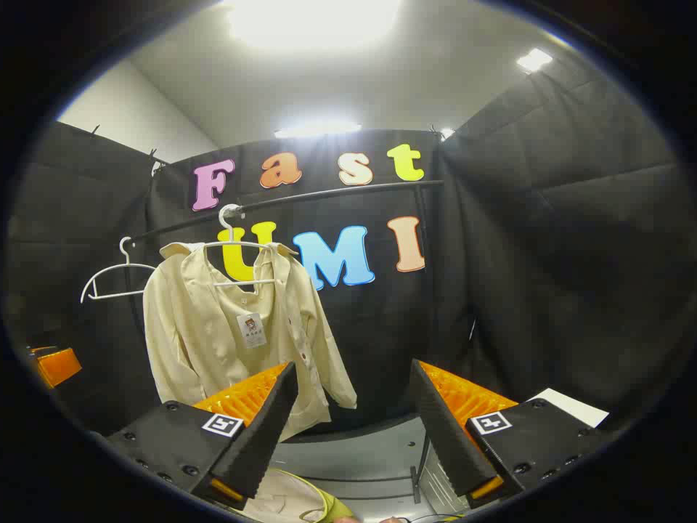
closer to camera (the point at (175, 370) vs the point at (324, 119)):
The point at (175, 370)
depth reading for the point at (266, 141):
1070 millimetres
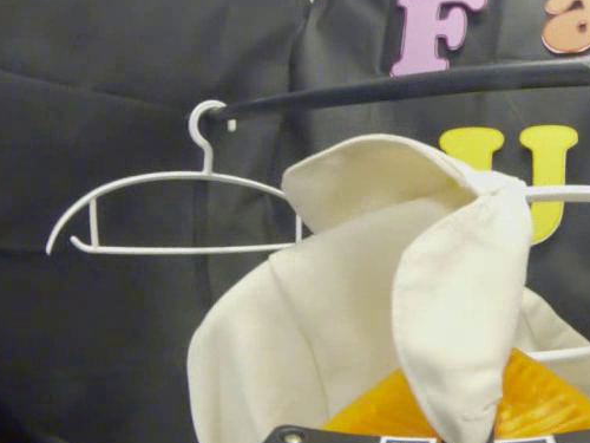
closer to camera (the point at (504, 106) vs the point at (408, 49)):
The point at (504, 106)
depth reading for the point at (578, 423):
70 millimetres
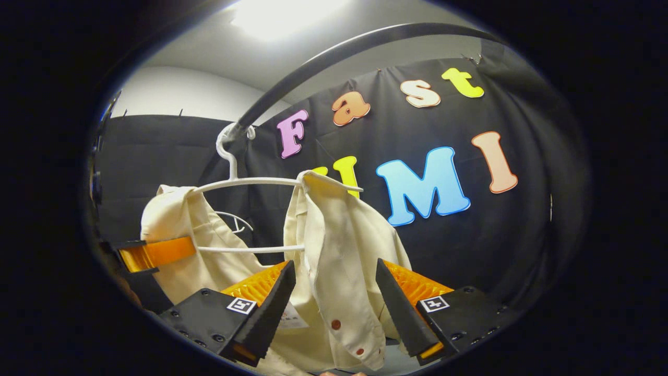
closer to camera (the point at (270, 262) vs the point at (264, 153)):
The point at (270, 262)
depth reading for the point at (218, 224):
179 millimetres
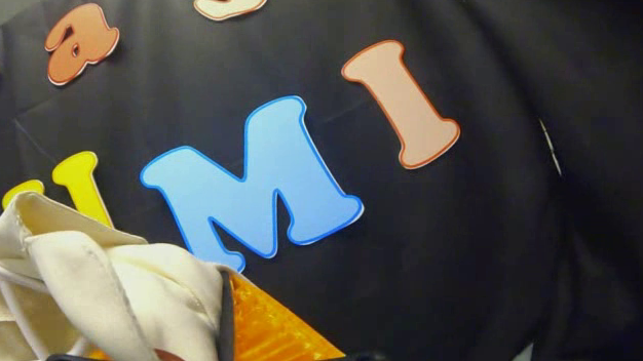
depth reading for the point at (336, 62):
627 millimetres
